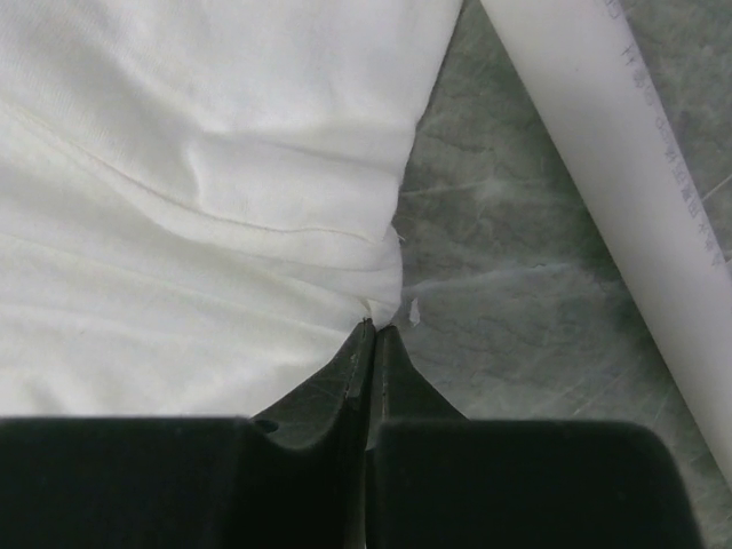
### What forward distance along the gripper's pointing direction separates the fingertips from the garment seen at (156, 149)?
approximately 0.026 m

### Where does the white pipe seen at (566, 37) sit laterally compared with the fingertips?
right 0.043 m

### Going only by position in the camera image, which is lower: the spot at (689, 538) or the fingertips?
the spot at (689, 538)

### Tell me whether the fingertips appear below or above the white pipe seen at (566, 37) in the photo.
below

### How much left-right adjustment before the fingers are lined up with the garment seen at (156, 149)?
left 0.057 m

